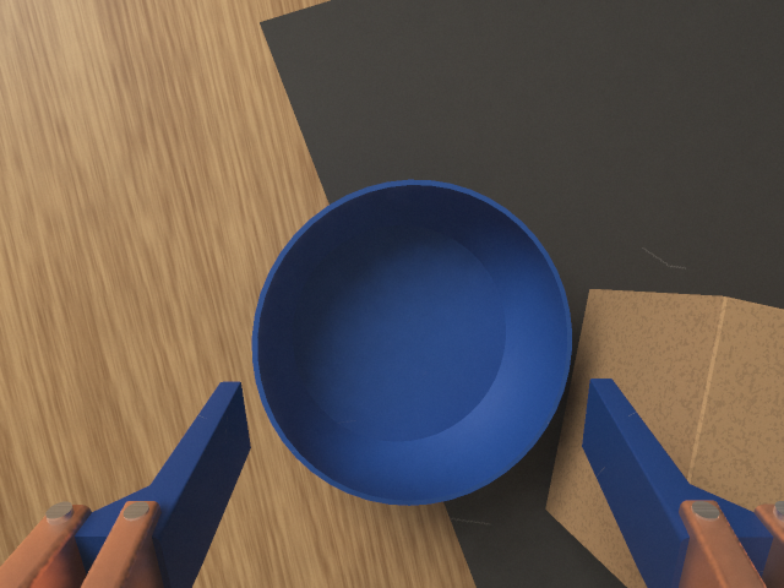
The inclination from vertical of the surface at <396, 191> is 8°.
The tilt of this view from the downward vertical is 10°.
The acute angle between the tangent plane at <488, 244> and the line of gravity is 30°.
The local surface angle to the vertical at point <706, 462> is 90°.
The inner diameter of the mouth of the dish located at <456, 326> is 12.3 cm.
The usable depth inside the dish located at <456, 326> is 3.6 cm.
